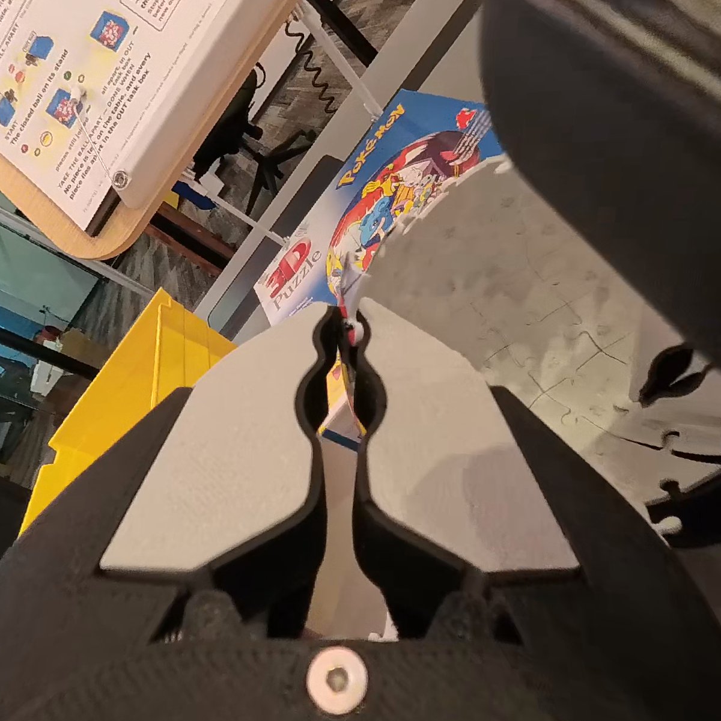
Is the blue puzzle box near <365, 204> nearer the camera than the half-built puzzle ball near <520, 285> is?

No

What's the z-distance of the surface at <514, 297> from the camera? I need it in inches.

7.4 in

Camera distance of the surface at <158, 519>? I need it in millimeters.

69 mm

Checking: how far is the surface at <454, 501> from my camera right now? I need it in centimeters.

7.3 cm

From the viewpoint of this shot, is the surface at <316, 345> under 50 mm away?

No

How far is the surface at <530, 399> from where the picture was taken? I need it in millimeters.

190 mm

